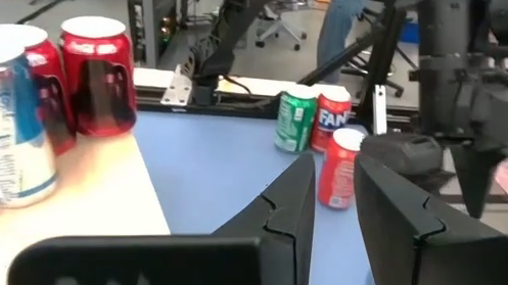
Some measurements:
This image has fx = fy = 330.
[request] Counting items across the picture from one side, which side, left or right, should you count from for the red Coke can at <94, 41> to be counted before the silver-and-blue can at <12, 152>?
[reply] right
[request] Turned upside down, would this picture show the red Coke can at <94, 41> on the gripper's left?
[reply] no
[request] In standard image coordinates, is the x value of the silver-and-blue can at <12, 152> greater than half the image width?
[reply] no
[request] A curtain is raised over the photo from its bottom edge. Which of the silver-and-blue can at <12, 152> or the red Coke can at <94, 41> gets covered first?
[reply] the silver-and-blue can
